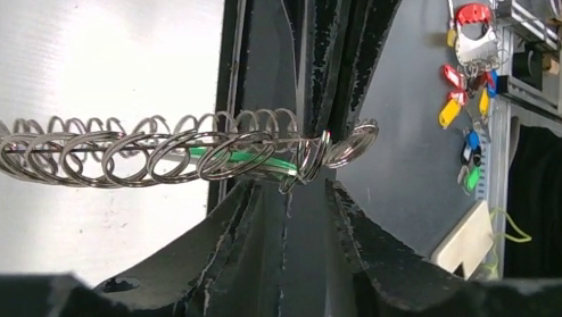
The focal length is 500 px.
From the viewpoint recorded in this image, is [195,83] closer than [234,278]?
No

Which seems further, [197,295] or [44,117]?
[44,117]

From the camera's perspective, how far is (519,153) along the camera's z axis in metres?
1.006

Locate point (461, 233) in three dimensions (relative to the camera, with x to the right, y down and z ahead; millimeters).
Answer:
(251, 104, 683)

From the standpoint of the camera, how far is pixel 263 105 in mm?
441

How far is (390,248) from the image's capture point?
0.093 metres

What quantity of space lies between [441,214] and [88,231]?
0.477 meters

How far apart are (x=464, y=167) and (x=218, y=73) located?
445mm

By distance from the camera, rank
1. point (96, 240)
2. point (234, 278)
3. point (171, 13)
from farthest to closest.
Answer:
1. point (171, 13)
2. point (96, 240)
3. point (234, 278)

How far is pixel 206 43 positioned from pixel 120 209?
0.145m

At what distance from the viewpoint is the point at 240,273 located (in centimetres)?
9.8

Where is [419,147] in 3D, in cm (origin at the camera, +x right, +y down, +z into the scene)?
(17.5, -1.5, 62.0)

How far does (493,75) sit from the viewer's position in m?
0.759

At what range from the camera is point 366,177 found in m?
0.548

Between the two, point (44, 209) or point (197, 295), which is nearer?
point (197, 295)

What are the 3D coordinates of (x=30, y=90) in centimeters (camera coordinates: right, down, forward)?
(-15.5, -4.3, 30.8)

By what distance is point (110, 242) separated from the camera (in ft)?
1.143

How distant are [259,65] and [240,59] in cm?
2.1

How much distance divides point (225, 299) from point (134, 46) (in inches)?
12.03

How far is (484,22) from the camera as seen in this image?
736 mm

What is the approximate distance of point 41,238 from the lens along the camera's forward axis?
1.041 feet

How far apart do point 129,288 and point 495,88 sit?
0.797 m

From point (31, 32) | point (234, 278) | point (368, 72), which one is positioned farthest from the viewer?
point (31, 32)
